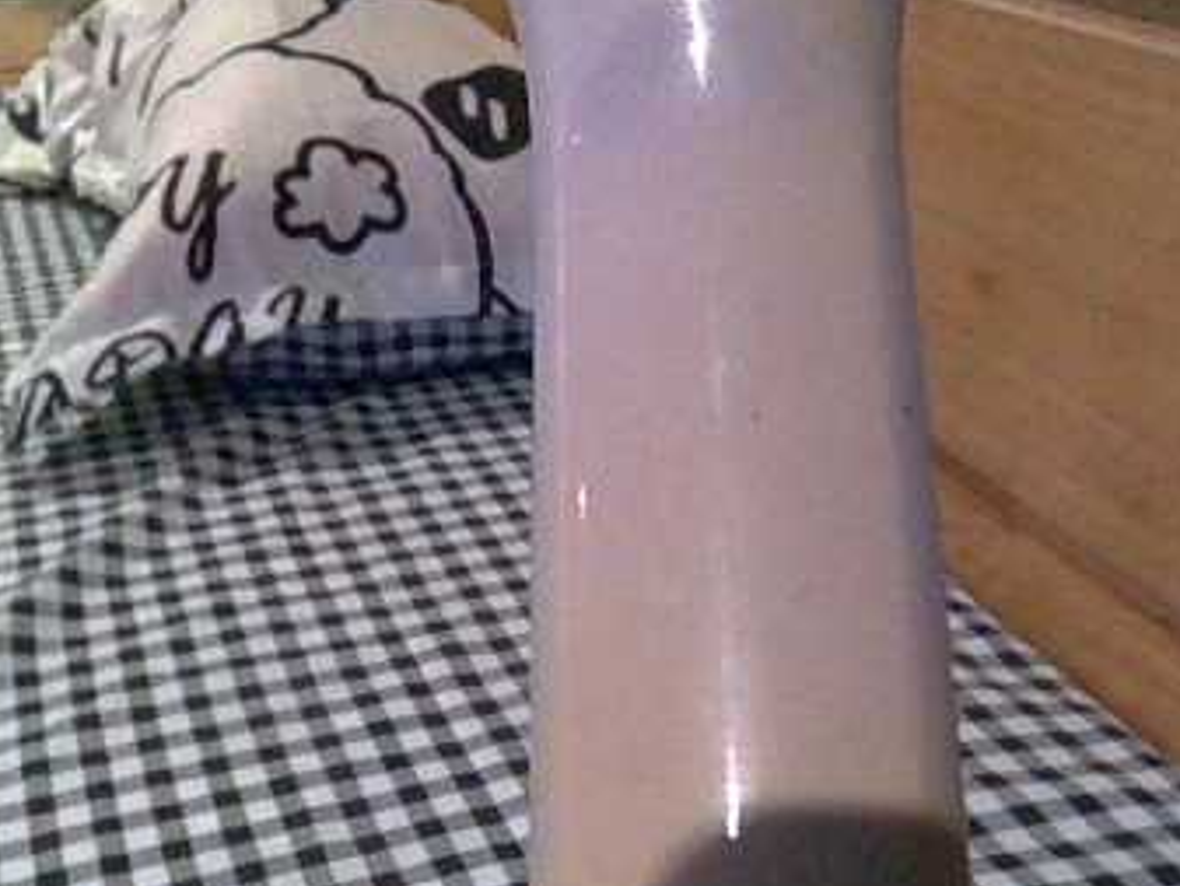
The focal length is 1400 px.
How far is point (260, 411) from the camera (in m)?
0.780
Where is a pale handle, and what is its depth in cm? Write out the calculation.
Location: (740, 288)
Edges: (535, 609), (945, 594)
Apparent size = sqrt((945 - 535)^2 + (609 - 594)^2) = 410 px
Real size ≈ 2.3 cm
Distance = focal length * real size / apparent size = 1400 * 2.3 / 410 = 7.9 cm
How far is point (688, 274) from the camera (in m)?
0.083
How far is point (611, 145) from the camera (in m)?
0.088
